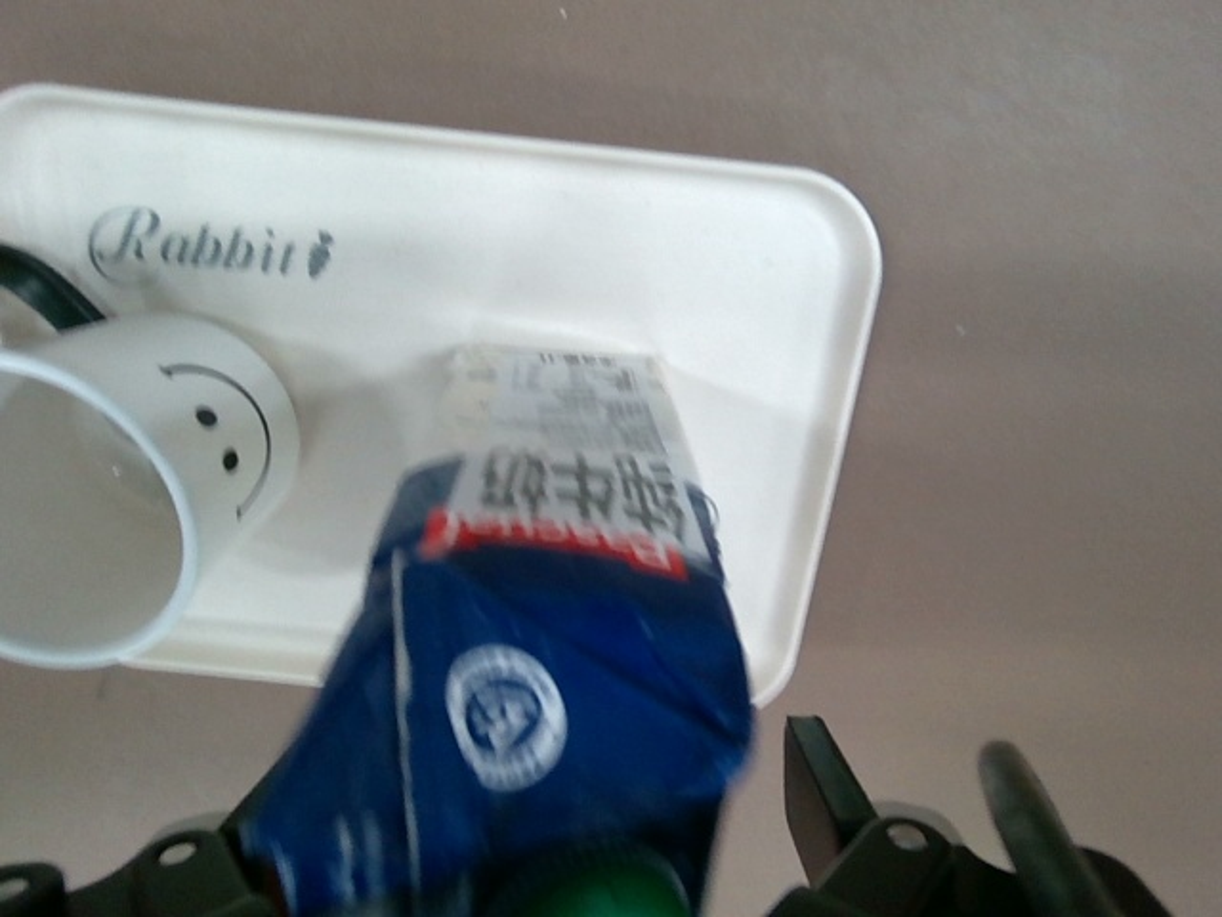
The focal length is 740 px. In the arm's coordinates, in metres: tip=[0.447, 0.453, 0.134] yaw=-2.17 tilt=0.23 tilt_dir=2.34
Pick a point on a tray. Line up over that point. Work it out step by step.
Tray: at (363, 249)
Where the gripper would land: (600, 499)
Gap right in the picture ≈ -0.080 m
Gap up in the picture ≈ 0.096 m
Picture right, in the arm's axes = (cos(yaw), sin(yaw)) = (cos(-2.17), sin(-2.17)) = (-0.564, -0.826)
Picture up, in the arm's axes = (-sin(yaw), cos(yaw)) = (0.826, -0.564)
Move = gap right × picture right + gap up × picture up = -0.080 × (-0.564, -0.826) + 0.096 × (0.826, -0.564) = (0.124, 0.012) m
Target = tip + move = (0.447, 0.453) + (0.124, 0.012) = (0.571, 0.465) m
Distance to move = √(0.124² + 0.012²) = 0.125 m
Already lined up (within 0.02 m)? 0.125 ≥ 0.02, so no
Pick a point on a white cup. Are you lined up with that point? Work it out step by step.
White cup: at (149, 444)
Where the gripper would land: (600, 499)
Gap right in the picture ≈ -0.112 m
Gap up in the picture ≈ 0.052 m
Picture right, in the arm's axes = (cos(yaw), sin(yaw)) = (cos(-2.17), sin(-2.17)) = (-0.564, -0.826)
Picture up, in the arm's axes = (-sin(yaw), cos(yaw)) = (0.826, -0.564)
Move = gap right × picture right + gap up × picture up = -0.112 × (-0.564, -0.826) + 0.052 × (0.826, -0.564) = (0.106, 0.063) m
Target = tip + move = (0.447, 0.453) + (0.106, 0.063) = (0.553, 0.516) m
Distance to move = √(0.106² + 0.063²) = 0.123 m
Lined up (within 0.02 m)? 0.123 ≥ 0.02, so no
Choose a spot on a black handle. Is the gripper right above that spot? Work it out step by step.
Black handle: at (27, 277)
Where the gripper would land: (600, 499)
Gap right in the picture ≈ -0.181 m
Gap up in the picture ≈ 0.090 m
Picture right, in the arm's axes = (cos(yaw), sin(yaw)) = (cos(-2.17), sin(-2.17)) = (-0.564, -0.826)
Picture up, in the arm's axes = (-sin(yaw), cos(yaw)) = (0.826, -0.564)
Move = gap right × picture right + gap up × picture up = -0.181 × (-0.564, -0.826) + 0.090 × (0.826, -0.564) = (0.176, 0.099) m
Target = tip + move = (0.447, 0.453) + (0.176, 0.099) = (0.623, 0.552) m
Distance to move = √(0.176² + 0.099²) = 0.202 m
Lined up (within 0.02 m)? 0.202 ≥ 0.02, so no
